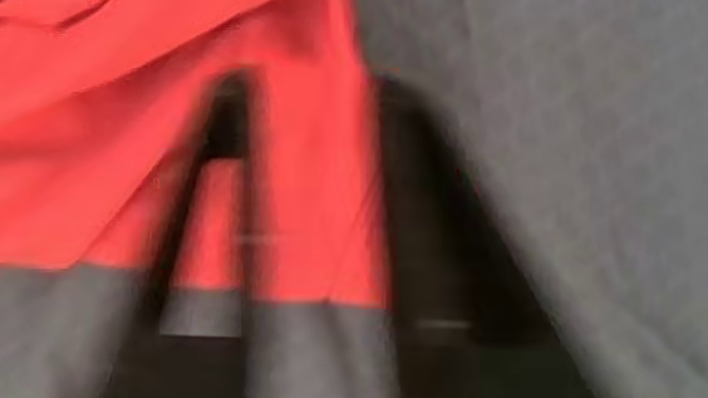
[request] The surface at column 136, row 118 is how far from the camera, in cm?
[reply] 20.0
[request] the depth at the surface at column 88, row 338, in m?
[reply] 0.253
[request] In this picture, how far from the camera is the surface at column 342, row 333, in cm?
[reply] 22.7
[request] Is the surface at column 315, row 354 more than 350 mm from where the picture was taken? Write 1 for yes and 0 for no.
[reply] 0
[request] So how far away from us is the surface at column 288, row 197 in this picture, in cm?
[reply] 19.5
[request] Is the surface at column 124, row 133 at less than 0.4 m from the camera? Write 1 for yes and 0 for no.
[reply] 1
